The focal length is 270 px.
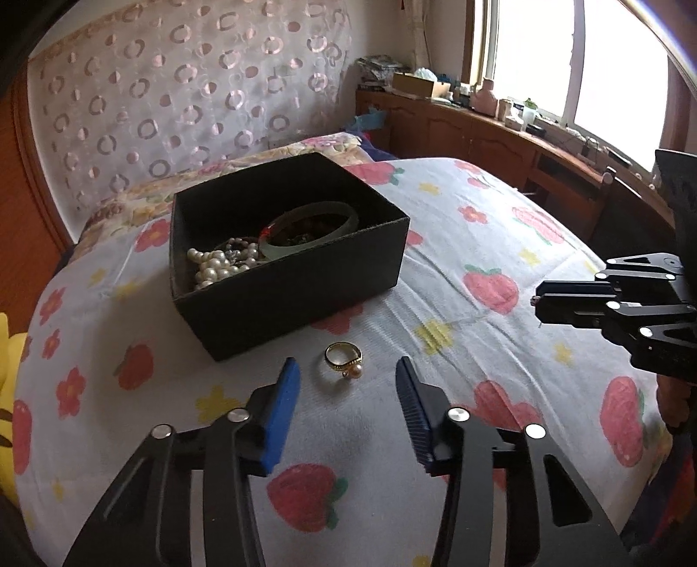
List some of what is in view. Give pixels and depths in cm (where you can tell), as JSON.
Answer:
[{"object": "flowered bedspread", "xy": [479, 244], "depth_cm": 22.3}, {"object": "black open box", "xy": [304, 279], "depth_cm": 13.1}, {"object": "pearl string", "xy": [214, 266]}, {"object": "pale green bangle", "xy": [314, 227]}]

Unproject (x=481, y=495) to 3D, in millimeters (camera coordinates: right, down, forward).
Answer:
(30, 45, 43)

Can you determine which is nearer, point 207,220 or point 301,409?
point 301,409

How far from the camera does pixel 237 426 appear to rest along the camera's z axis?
0.220 ft

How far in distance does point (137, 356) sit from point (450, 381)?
20.0 centimetres

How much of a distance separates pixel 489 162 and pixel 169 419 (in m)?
1.501

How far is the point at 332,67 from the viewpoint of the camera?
144.0 cm

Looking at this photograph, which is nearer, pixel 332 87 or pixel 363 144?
pixel 363 144

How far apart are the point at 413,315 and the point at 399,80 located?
6.166ft

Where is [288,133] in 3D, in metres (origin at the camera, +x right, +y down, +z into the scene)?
(-0.450, -1.221, 1.710)

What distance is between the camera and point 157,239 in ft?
0.730

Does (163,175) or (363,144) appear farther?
(163,175)

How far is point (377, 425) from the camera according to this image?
0.399ft

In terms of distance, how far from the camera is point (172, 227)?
0.135m

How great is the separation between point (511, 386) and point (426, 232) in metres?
0.149

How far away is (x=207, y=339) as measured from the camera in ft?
0.403

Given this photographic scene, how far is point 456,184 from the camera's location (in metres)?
0.309

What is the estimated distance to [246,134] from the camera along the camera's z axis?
5.142ft
